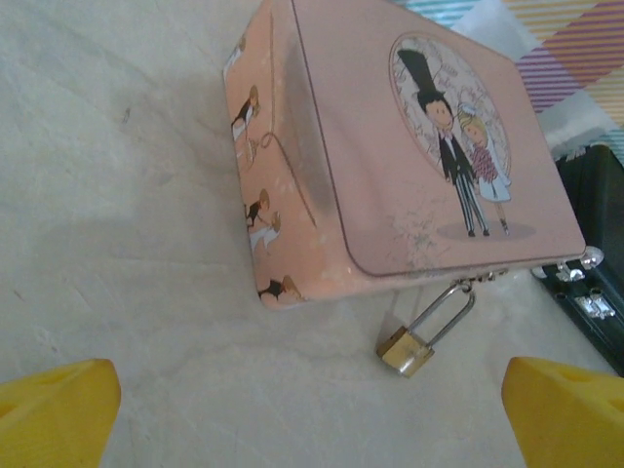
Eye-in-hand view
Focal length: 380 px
| the tiny brass padlock ahead of fingertips along the gripper's pointing direction | 121 mm |
| the pink box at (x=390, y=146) ahead of fingertips along the gripper's pointing direction | 125 mm |
| the black case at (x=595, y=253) ahead of fingertips along the gripper's pointing direction | 241 mm |
| fingertip-to-black case lateral offset | right: 269 mm |
| alignment offset from the gripper axis to the pink box | right: 42 mm and up: 28 mm |
| lateral correction for the tiny brass padlock | right |
